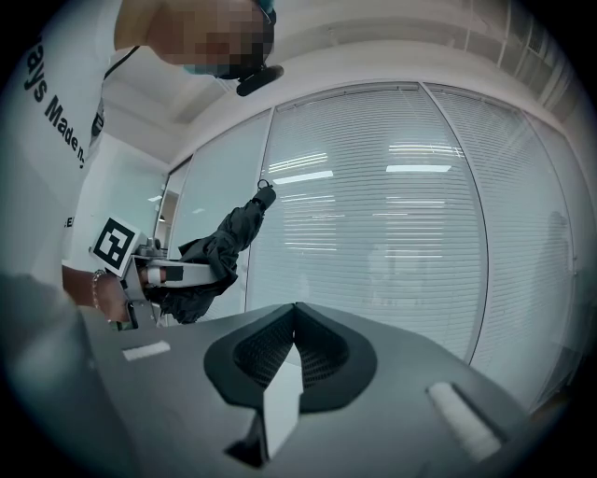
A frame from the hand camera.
1. Is pixel [345, 180] out past 1000mm from the camera? Write 1 for yes and 0 for no.
0
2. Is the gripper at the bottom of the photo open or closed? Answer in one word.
Closed
3. Work out which of pixel [393, 141] and pixel [259, 133] is closer to the camera.
Pixel [393, 141]
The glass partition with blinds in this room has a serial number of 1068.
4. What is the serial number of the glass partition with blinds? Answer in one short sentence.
Its serial number is 1068.
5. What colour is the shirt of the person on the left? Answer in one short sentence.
The shirt is white.
6. Find the distance between the umbrella near [218, 247] and pixel [423, 251].
638mm
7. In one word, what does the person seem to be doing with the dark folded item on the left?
Holding
8. How far away from the viewer does the umbrella near [218, 247] sit?
212mm
